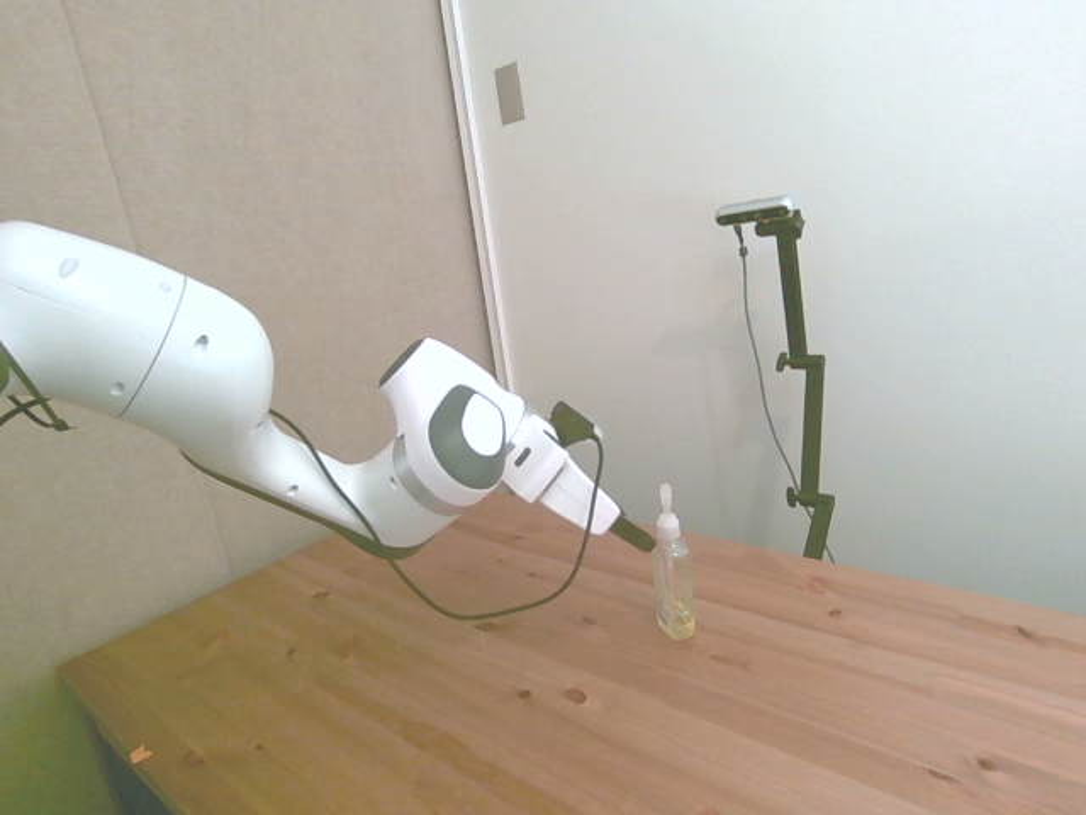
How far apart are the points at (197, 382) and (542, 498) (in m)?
0.33
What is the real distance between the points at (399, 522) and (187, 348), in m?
0.25
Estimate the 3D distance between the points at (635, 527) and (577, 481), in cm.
12.9
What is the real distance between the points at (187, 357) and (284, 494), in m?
0.17
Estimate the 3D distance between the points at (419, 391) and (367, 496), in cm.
10.8
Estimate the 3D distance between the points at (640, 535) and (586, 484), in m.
0.14
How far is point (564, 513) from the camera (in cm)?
65.4
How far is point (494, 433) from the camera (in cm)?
60.2
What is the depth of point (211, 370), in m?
0.44
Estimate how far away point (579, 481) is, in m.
0.65
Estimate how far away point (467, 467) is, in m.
0.57
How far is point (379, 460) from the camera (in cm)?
62.0
